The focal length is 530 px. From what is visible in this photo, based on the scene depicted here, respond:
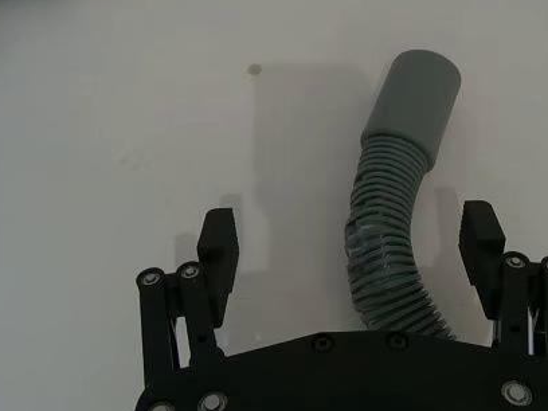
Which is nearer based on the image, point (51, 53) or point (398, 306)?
point (398, 306)

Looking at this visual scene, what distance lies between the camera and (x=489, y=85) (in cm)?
19.6

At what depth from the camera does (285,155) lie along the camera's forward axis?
0.195 m

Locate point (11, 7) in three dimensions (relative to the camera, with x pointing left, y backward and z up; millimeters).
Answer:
(112, -231, 85)

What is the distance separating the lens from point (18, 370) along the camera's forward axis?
7.07 inches

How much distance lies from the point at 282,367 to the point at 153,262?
8.6 cm

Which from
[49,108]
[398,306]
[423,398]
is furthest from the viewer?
[49,108]

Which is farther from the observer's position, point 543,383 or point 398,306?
point 398,306

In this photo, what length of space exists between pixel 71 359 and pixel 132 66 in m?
0.111

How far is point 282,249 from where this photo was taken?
183 mm

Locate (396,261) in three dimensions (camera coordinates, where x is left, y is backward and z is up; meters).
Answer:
(-0.034, -0.145, -0.015)

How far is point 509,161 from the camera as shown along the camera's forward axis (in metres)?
0.185

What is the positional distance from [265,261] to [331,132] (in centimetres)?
5.4

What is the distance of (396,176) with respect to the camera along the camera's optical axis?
0.515 feet

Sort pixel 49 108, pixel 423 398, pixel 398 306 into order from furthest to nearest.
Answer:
pixel 49 108, pixel 398 306, pixel 423 398

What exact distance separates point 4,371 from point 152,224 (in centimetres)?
6.3

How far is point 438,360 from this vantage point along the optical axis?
110 mm

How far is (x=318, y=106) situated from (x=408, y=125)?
0.046m

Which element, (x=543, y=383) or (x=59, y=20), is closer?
(x=543, y=383)

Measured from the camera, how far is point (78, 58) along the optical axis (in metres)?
0.218

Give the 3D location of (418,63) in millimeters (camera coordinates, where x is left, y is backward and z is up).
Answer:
(-50, -175, 49)

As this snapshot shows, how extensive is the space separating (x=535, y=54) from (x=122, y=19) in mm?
171

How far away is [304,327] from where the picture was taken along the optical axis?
0.571 feet
